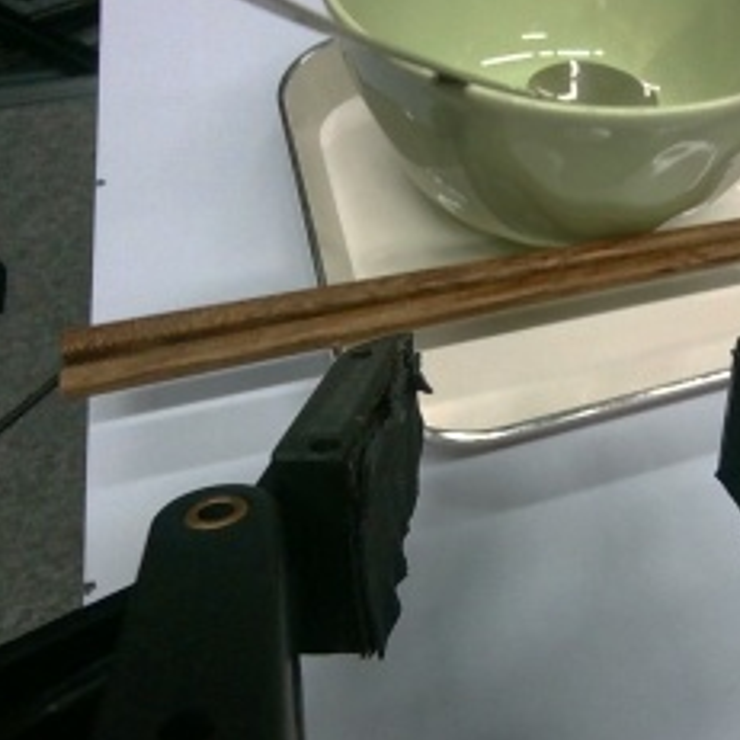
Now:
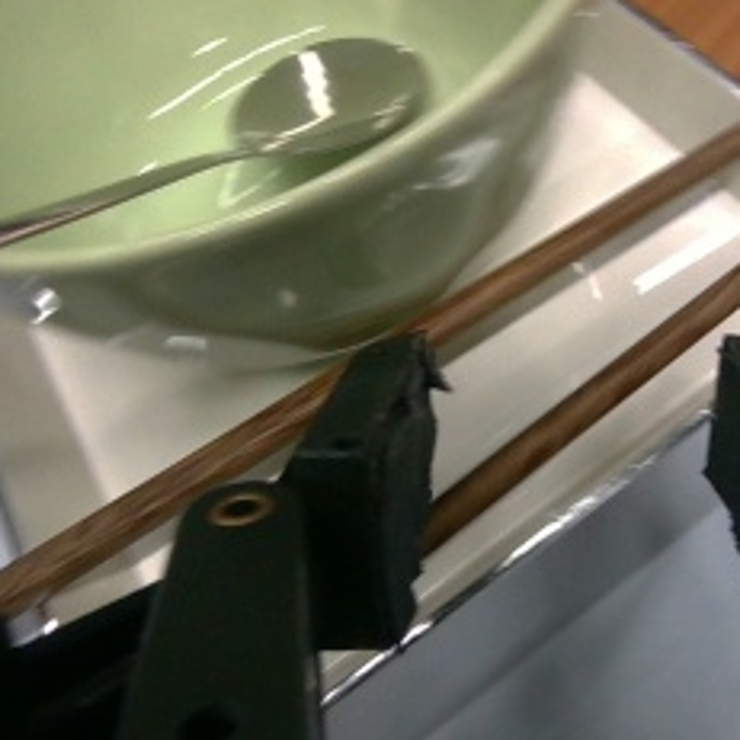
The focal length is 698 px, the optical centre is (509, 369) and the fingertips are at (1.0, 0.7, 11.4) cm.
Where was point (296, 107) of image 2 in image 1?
[564, 87]
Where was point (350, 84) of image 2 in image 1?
[598, 93]
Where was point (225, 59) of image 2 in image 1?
[538, 47]
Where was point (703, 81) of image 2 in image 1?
out of view
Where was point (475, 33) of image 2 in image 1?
[706, 87]
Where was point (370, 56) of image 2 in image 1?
[618, 82]
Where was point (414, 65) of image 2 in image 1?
[647, 98]
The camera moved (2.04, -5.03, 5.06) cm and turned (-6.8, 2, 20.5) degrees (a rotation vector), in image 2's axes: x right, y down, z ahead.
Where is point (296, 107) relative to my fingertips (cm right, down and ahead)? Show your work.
In image 1: (564, 87)
Lens distortion: small
Corrected for the turn = (564, 87) rotated by (6.8, -2, -20.5) degrees = (419, -10)
Shift in x = 419 − 296 = 123 px
Pixels from centre = 419 − 509 = -90 px
Depth = (focal length × move right − pixels from centre × move ahead) / shift = (698 × 2.04 − (-90) × 5.06) / 123 = (1423.92 − (-455.4)) / 123 = 1879.32 / 123 = 15.3 cm
Right of the camera = (x − centre x) × depth / focal length = (296 − 509) × 15.3 / 698 = -4.7 cm
Down from the camera = (y − centre y) × depth / focal length = (107 − 369) × 15.3 / 698 = -5.7 cm
Offset = (right, down, depth) − fingertips = (-4.7, -5.7, 15.3) − (1.0, 0.7, 11.4) = (-5.7, -6.4, 3.9) cm
Between the fingers? no
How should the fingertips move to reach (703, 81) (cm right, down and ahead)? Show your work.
In image 1: out of view, so can't triangulate
Depth ≈ 13.9 cm
Right of the camera = (x − centre x) × depth / focal length = (703 − 509) × 13.9 / 698 = 3.9 cm
Down from the camera = (y − centre y) × depth / focal length = (81 − 369) × 13.9 / 698 = -5.7 cm
Offset = (right, down, depth) − fingertips = (3.9, -5.7, 13.9) − (1.0, 0.7, 11.4) = (2.9, -6.4, 2.5) cm
Between the fingers? no
